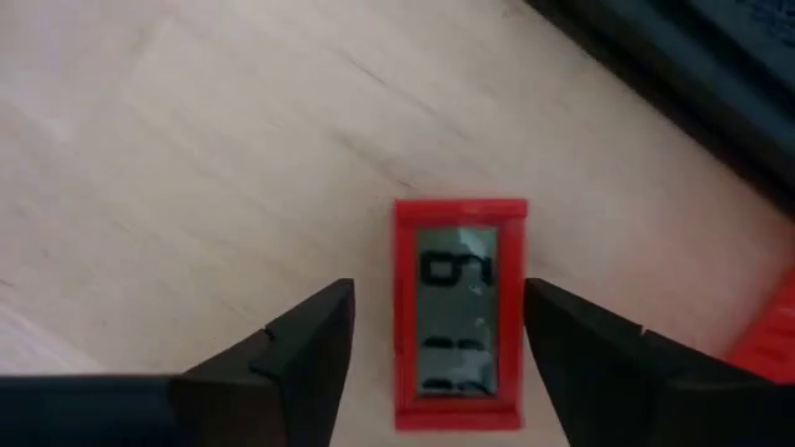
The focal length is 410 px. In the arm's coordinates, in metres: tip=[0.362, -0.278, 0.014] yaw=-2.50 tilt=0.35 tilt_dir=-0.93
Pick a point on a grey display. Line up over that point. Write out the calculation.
Grey display: pixel (460, 309)
Spot straight below the gripper: (438, 295)
Gap right in the picture ~ 0.004 m
Gap up in the picture ~ -0.002 m
Picture right, in the arm's axes = (cos(yaw), sin(yaw)) = (cos(-2.50), sin(-2.50)) = (-0.801, -0.598)
Picture up, in the arm's axes = (-sin(yaw), cos(yaw)) = (0.598, -0.801)
Move = gap right * picture right + gap up * picture up = 0.004 * (-0.801, -0.598) + (-0.002) * (0.598, -0.801) = (-0.004, -0.001) m
Target = tip + move = (0.362, -0.278) + (-0.004, -0.001) = (0.358, -0.279) m
Length of the move = sqrt((-0.004)**2 + (-0.001)**2) = 0.004 m
Lined up before moving (within 0.02 m)? 0.004 < 0.02, so yes
